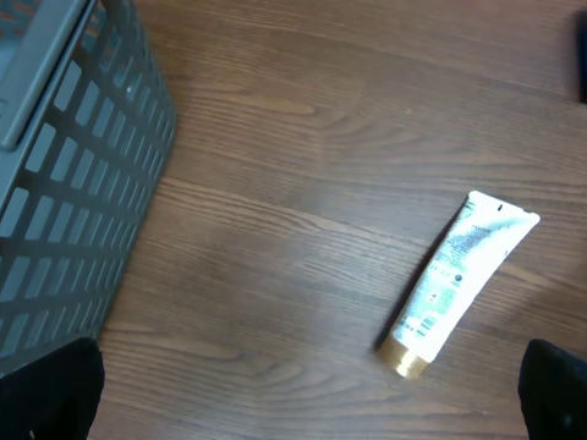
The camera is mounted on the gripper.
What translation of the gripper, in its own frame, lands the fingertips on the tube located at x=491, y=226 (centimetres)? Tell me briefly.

Move the gripper 19.1cm right, 11.3cm down and 29.5cm forward.

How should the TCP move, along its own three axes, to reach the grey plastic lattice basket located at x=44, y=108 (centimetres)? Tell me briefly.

Looks like 12.6cm left, 3.8cm up and 12.3cm forward.

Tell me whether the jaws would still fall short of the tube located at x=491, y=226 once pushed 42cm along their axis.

no

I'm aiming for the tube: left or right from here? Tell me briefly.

It's right for the tube.

